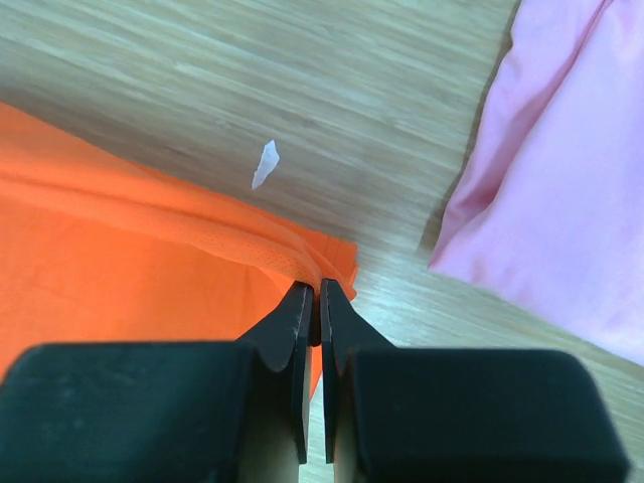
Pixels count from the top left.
Input: What is the depth value of the spot at 242,123 in centimetres?
Output: roughly 22.4 centimetres
Input: Using depth, how far is the spot at 507,215 from the spot at 555,139 in centimetres?
Output: roughly 4.4 centimetres
Input: Which has the lower depth value, the spot at 466,345 or the spot at 507,215?
Output: the spot at 507,215
